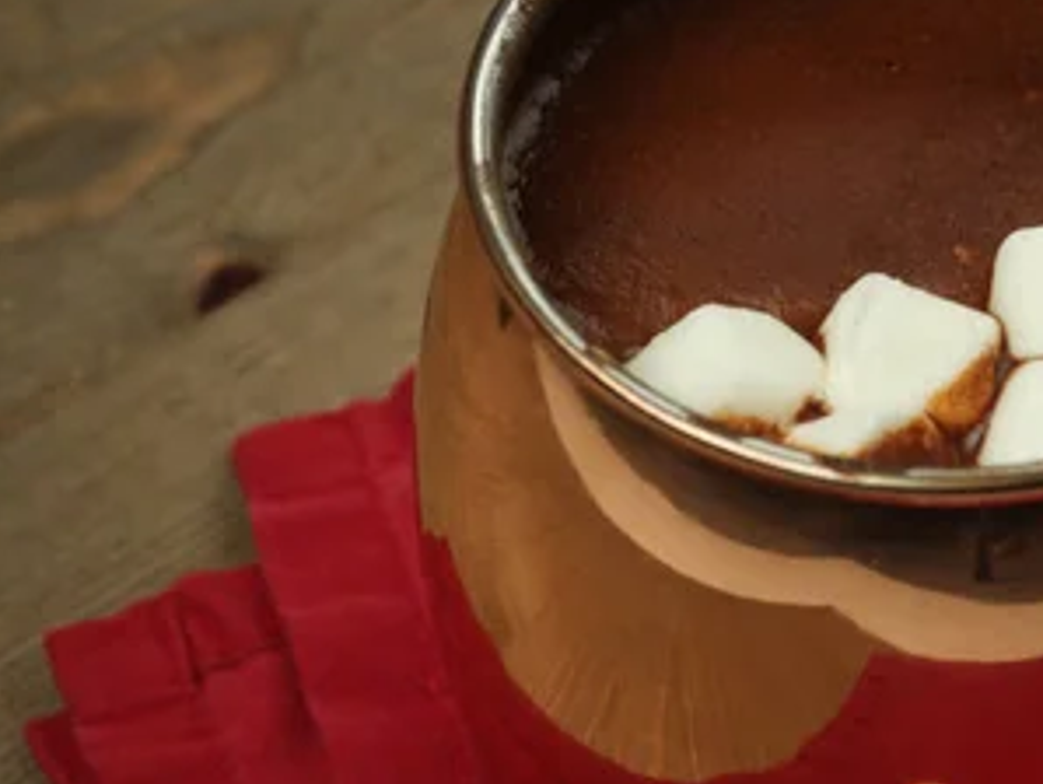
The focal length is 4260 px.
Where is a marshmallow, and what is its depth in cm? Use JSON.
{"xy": [733, 369], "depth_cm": 38.8}
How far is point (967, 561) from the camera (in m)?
0.369
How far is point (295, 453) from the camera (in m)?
0.489
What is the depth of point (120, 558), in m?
0.492
